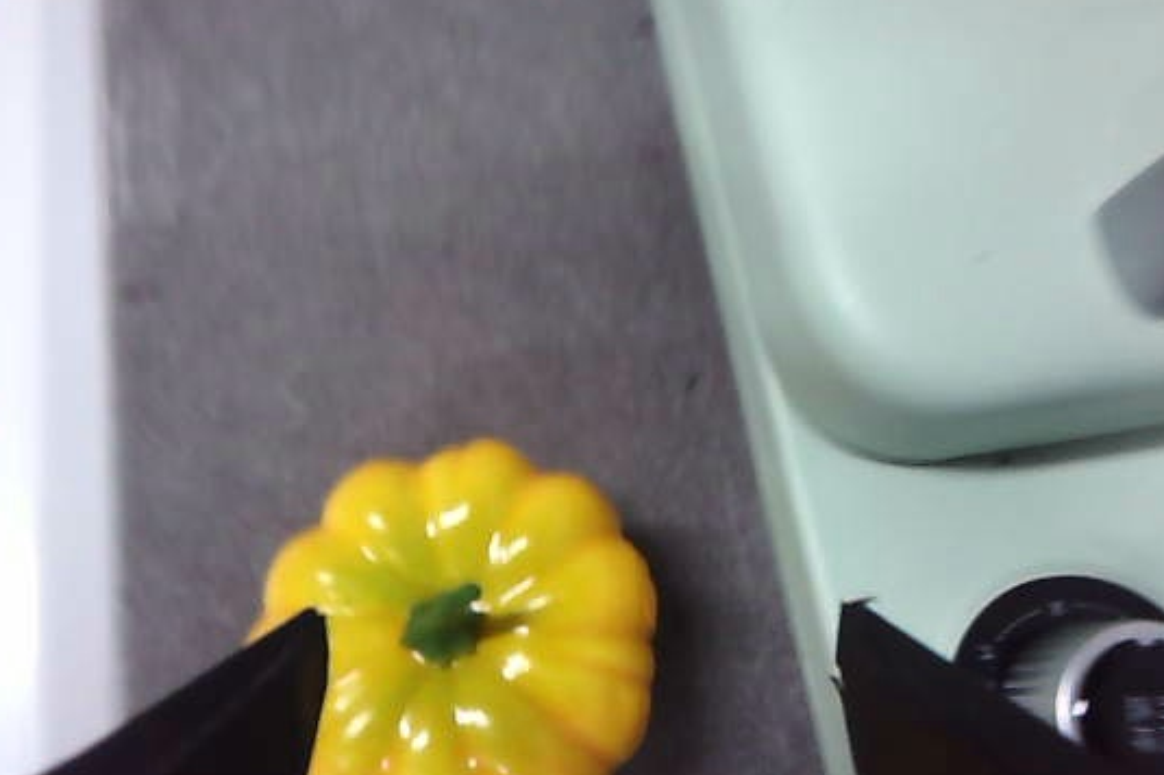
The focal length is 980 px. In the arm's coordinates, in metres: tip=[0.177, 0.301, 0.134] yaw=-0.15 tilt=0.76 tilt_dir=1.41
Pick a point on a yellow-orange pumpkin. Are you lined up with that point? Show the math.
Yellow-orange pumpkin: pixel (466, 647)
Where the gripper would land if lowered straight down: (578, 689)
Gap right in the picture ≈ -0.020 m
Gap up in the picture ≈ 0.006 m
Picture right, in the arm's axes = (cos(yaw), sin(yaw)) = (cos(-0.15), sin(-0.15)) = (0.989, -0.149)
Picture up, in the arm's axes = (-sin(yaw), cos(yaw)) = (0.149, 0.989)
Move = gap right × picture right + gap up × picture up = -0.020 × (0.989, -0.149) + 0.006 × (0.149, 0.989) = (-0.019, 0.009) m
Goal = tip + move = (0.177, 0.301) + (-0.019, 0.009) = (0.158, 0.310) m
Distance to move = √((-0.019)² + 0.009²) = 0.021 m
Lined up (within 0.02 m)? 0.021 ≥ 0.02, so no
